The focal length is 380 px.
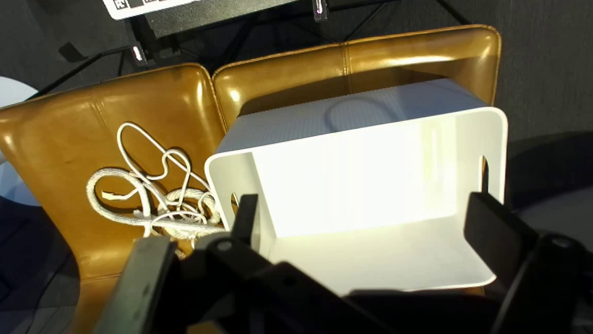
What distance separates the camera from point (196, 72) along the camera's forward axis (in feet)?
2.040

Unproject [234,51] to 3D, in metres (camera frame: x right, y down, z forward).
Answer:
(-0.202, -0.378, 1.243)

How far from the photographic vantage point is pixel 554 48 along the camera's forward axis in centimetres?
125.7

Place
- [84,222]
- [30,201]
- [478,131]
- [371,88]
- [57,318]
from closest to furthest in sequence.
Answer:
1. [478,131]
2. [371,88]
3. [84,222]
4. [30,201]
5. [57,318]

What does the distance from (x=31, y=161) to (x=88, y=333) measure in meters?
0.358

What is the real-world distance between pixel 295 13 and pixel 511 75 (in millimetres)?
770

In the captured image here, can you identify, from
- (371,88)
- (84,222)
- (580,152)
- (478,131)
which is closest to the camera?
(478,131)

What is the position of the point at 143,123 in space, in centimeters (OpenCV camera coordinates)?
(-27.4, -7.7, 68.0)

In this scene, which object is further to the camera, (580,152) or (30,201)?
(30,201)

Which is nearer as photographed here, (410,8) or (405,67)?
(405,67)

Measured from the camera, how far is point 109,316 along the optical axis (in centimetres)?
8.3

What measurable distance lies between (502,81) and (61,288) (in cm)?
224.6

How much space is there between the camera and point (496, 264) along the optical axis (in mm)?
137

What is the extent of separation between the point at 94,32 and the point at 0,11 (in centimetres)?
115.6

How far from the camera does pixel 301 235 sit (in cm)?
75.8

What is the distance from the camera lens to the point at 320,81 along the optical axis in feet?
2.034

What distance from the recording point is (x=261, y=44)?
48.37 inches

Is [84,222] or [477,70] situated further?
[84,222]

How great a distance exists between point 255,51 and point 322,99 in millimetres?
686

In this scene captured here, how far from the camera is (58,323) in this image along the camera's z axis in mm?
1951

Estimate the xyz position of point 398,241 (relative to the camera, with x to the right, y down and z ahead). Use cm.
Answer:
(18.4, 13.4, 68.5)

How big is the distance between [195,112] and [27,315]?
2.108 meters

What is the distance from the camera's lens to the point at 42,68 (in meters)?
1.463
